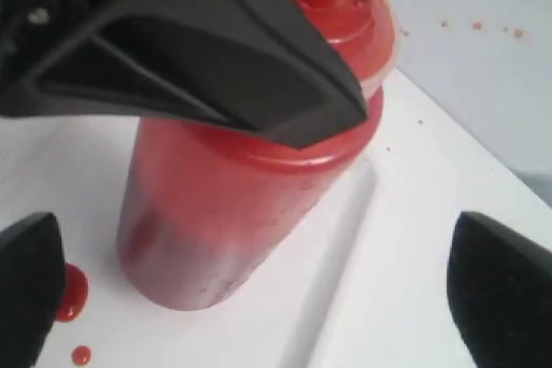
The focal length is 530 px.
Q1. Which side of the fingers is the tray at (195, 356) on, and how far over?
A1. Left by 2.7 cm

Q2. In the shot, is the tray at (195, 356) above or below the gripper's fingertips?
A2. Below

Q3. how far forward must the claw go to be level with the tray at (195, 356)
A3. About 11.4 cm

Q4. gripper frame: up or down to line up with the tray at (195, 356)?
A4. Down

